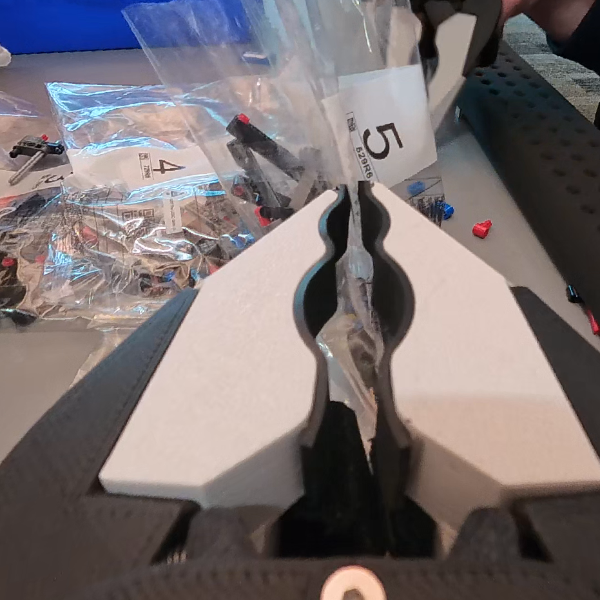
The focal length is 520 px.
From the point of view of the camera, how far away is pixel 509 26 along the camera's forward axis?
2.680 meters

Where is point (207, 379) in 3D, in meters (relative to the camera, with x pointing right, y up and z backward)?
(-0.013, -0.011, -0.081)

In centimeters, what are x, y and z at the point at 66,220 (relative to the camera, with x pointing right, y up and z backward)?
(-12.4, 4.6, -29.5)

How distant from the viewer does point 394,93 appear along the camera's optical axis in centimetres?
22.1

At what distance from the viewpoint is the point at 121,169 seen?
317 mm

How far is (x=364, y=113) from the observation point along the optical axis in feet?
0.625

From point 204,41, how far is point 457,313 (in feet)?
0.454

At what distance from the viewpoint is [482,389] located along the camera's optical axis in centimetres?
7.5

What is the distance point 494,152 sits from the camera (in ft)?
1.236

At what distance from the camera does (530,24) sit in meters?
2.705

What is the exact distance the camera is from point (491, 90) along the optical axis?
0.424 meters

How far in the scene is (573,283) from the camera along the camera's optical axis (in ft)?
0.922

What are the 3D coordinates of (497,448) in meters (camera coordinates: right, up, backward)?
(0.026, -0.019, -0.067)
